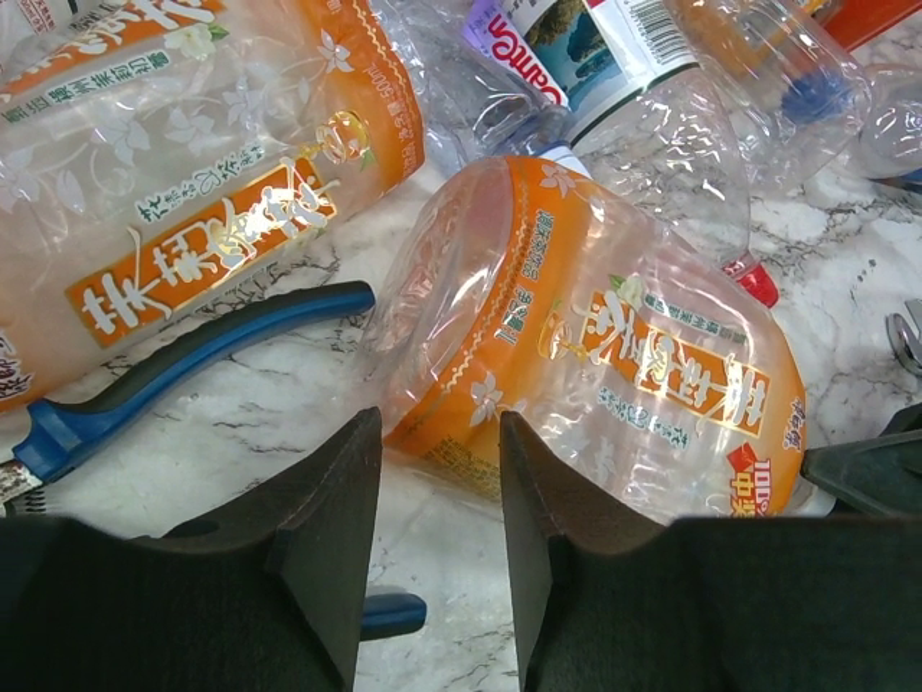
(1) If the bottle @ x=651, y=133 slid straight toward the gripper, which way would it move across this image, left or right?
Solution: Left
(2) If the orange label @ x=139, y=291 is tapped gently on its left side as the camera sees it, so it shifts a bit, are the bottle @ x=651, y=133 and the orange label @ x=139, y=291 further apart or closer together afterwards?
Solution: Closer together
(3) Comparing closeness to the camera, which of these claims is a mistake: the bottle @ x=651, y=133 is nearer or the orange label @ x=139, y=291 is nearer?
Solution: The bottle is nearer
(4) If the bottle @ x=651, y=133 were put where the orange label @ x=139, y=291 is and the orange label @ x=139, y=291 where the bottle @ x=651, y=133 is, would the orange label @ x=139, y=291 be moving away from the camera?
Solution: Yes
(5) Scanning upward from the bottom edge of the image, which of the bottle @ x=651, y=133 or the orange label @ x=139, y=291 do you hit last?
Solution: The bottle
